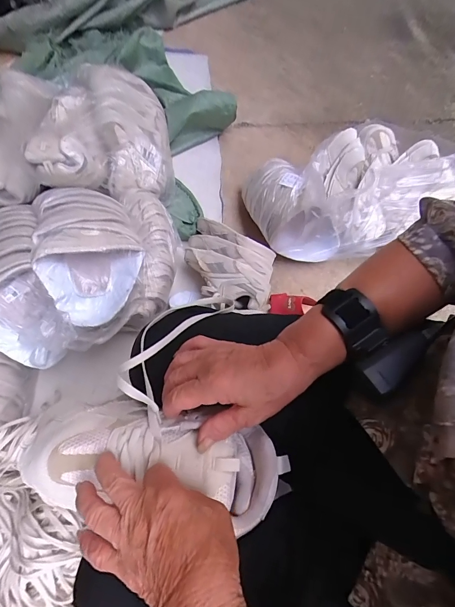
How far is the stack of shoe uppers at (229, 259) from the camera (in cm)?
75.9
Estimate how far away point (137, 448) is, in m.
0.291
